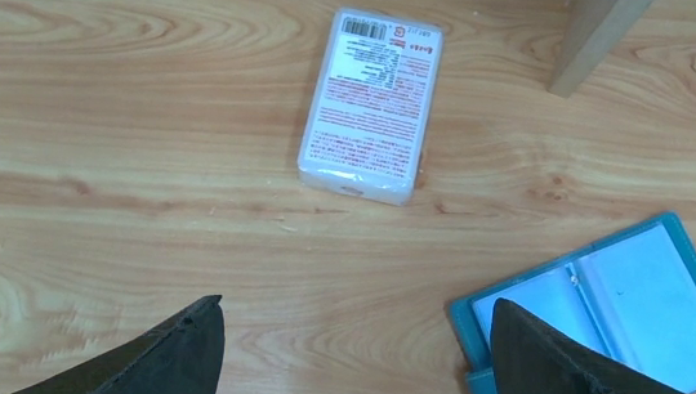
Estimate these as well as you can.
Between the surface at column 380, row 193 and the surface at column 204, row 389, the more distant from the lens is the surface at column 380, row 193.
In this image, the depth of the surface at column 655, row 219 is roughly thirteen inches.
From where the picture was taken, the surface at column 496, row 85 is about fifteen inches away.
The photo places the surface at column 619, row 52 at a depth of fifteen inches.
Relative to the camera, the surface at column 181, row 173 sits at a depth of fourteen inches.
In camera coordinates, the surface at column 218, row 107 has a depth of fourteen inches.
